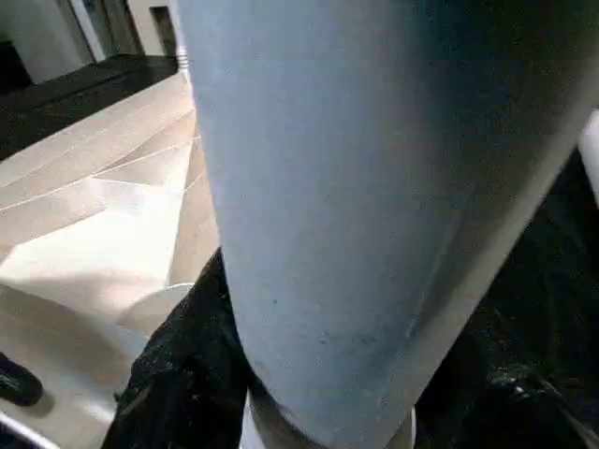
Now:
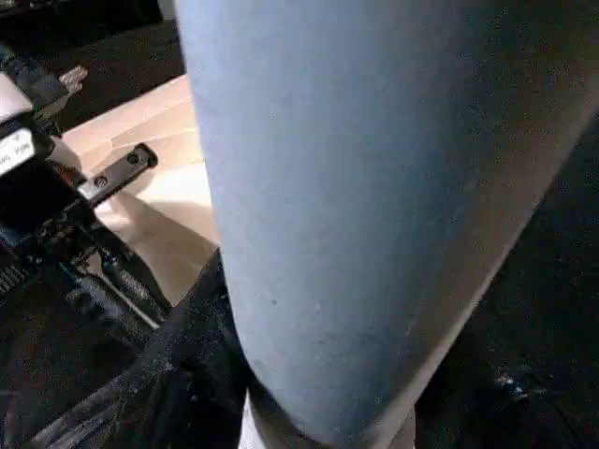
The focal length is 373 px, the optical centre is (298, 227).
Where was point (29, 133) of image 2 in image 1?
out of view
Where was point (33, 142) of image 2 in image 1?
out of view
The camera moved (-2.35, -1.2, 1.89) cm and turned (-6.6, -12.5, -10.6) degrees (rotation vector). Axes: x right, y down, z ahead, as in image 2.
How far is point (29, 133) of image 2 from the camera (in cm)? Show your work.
In image 1: out of view, so can't triangulate
Estimated depth: about 18.3 cm
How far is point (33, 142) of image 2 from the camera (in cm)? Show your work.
In image 1: out of view, so can't triangulate
Estimated depth: about 18.2 cm
